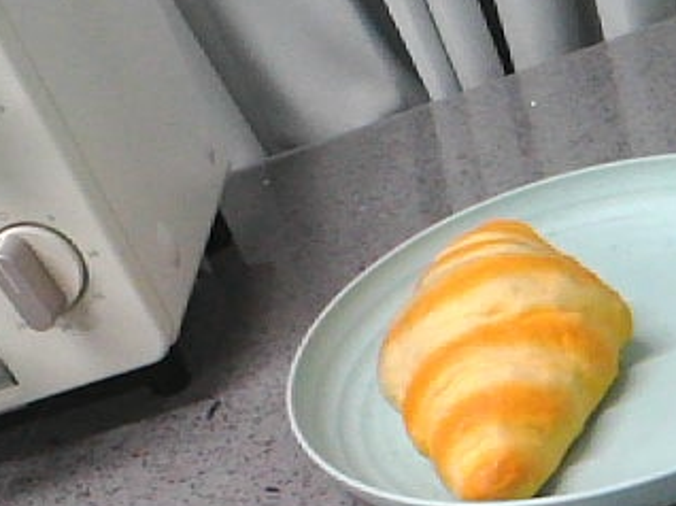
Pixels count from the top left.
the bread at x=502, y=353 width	69 mm
